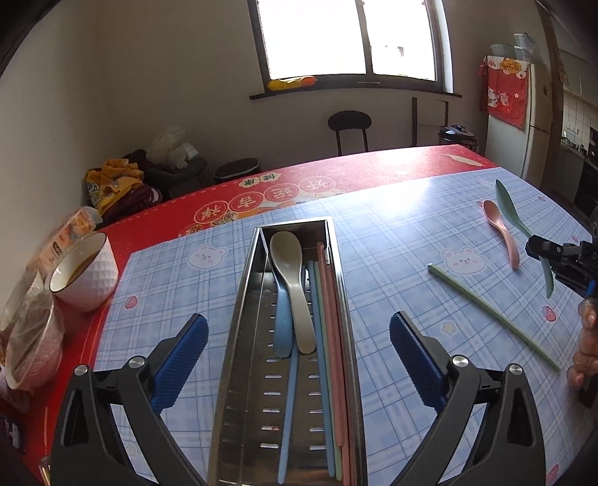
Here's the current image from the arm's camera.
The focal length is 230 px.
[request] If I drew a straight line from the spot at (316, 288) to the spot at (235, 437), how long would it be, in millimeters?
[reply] 168
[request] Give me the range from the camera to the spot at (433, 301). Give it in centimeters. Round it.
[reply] 21
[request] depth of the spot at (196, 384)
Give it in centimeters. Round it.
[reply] 17
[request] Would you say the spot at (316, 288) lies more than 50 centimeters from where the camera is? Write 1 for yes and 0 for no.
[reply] 0
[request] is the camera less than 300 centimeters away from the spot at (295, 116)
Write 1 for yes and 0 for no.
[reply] 1
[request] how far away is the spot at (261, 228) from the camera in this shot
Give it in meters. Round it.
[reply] 0.28
